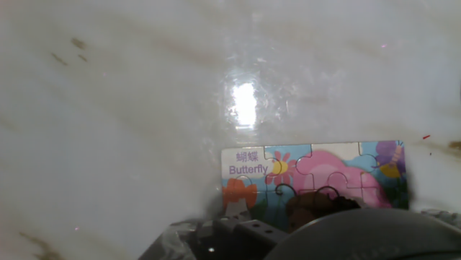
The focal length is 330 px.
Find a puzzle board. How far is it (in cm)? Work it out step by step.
Pixel: (357, 167)
Opposite edges: (222, 190), (406, 182)
Span in the image = √((406 − 222)² + (190 − 182)²) = 184 px
Real span ≈ 12.1 cm
Depth = focal length × real span / span in the image = 330 × 12.1 / 184 = 21.7 cm
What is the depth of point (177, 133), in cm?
22.0
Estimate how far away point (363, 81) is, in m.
0.22
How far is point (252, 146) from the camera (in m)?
0.22
